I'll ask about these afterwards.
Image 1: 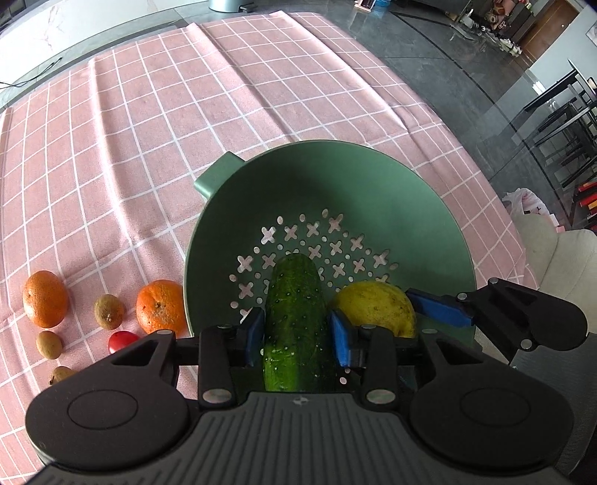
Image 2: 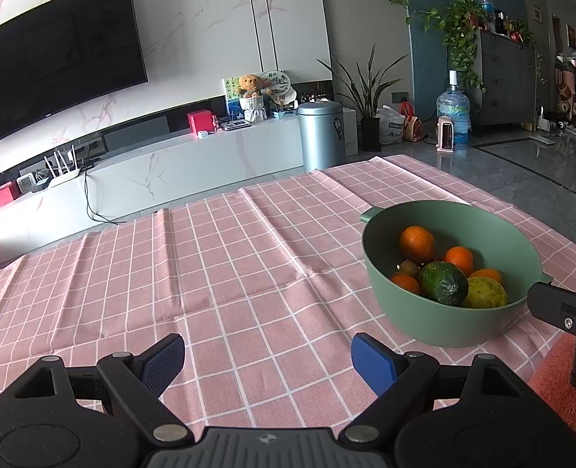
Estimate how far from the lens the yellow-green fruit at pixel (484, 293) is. That's 257 millimeters.
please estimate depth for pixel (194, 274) That's 436 millimeters.
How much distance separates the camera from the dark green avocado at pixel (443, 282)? 263 millimeters from the camera.
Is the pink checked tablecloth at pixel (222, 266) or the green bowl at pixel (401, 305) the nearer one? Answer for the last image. That's the green bowl.
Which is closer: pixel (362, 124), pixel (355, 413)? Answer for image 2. Pixel (355, 413) is nearer.
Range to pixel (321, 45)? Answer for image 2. About 1936 millimeters from the camera.
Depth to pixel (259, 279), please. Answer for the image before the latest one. Estimated at 222 millimeters.
